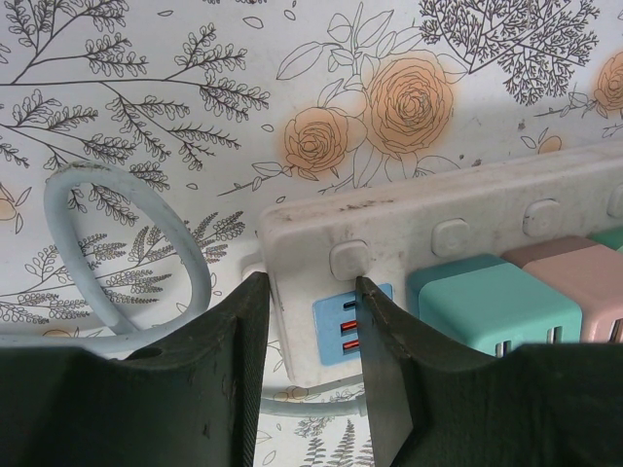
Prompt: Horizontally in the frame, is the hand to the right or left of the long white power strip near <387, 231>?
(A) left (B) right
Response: A

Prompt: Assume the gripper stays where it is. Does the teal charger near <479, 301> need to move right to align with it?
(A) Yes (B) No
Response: B

